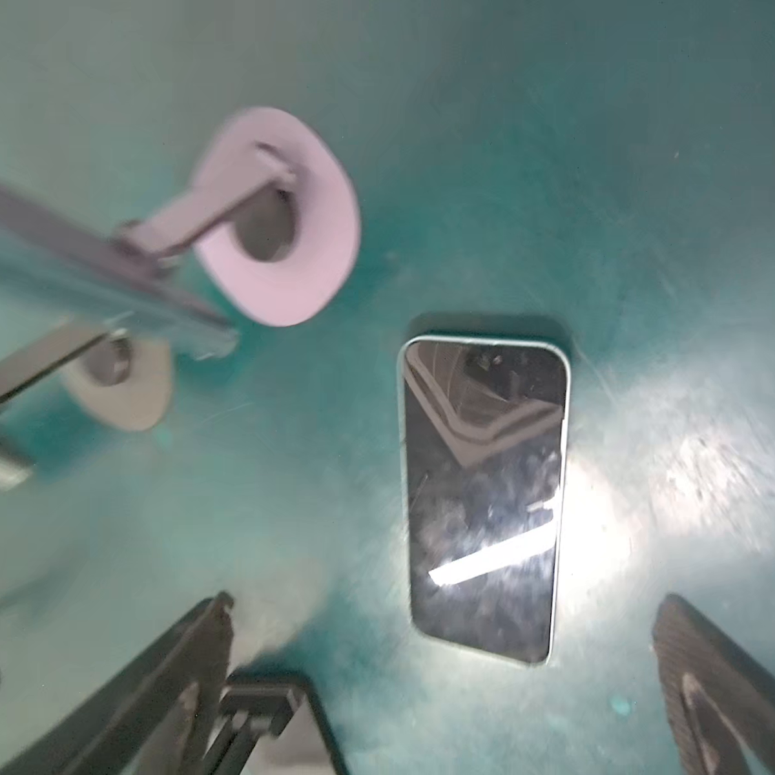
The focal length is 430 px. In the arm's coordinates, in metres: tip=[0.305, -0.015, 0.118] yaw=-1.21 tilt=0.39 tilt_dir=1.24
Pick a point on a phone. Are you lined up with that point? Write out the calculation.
Phone: pixel (482, 391)
Spot straight below the gripper: (509, 449)
Error right in the image ≈ -0.013 m
Error up in the image ≈ 0.024 m
Image right, in the arm's axes = (cos(yaw), sin(yaw)) = (cos(-1.21), sin(-1.21)) = (0.353, -0.936)
Image up, in the arm's axes = (-sin(yaw), cos(yaw)) = (0.936, 0.353)
Move = error right × image right + error up × image up = -0.013 × (0.353, -0.936) + 0.024 × (0.936, 0.353) = (0.018, 0.021) m
New position = tip + move = (0.305, -0.015) + (0.018, 0.021) = (0.323, 0.006) m
Distance to move = √(0.018² + 0.021²) = 0.028 m
Lined up (within 0.02 m)? 0.028 ≥ 0.02, so no
